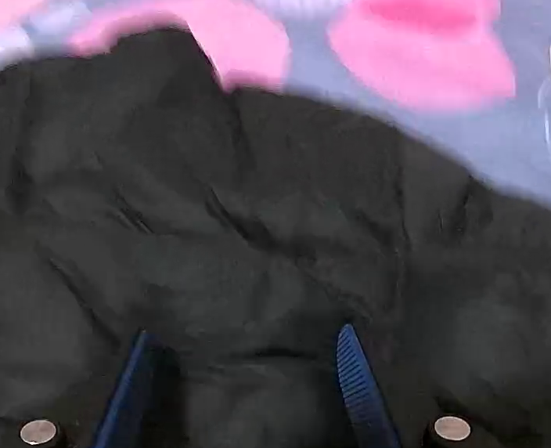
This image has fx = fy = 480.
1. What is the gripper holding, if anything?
Nothing clearly held
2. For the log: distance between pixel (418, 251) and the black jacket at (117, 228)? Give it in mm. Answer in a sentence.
The straight-line distance between pixel (418, 251) and the black jacket at (117, 228) is 101 mm.
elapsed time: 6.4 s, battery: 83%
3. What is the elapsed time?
6.4 s
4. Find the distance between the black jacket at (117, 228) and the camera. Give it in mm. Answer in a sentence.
The camera depth at the black jacket at (117, 228) is 158 mm.
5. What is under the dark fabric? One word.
Bedsheet
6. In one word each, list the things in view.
garment, sheet, gripper
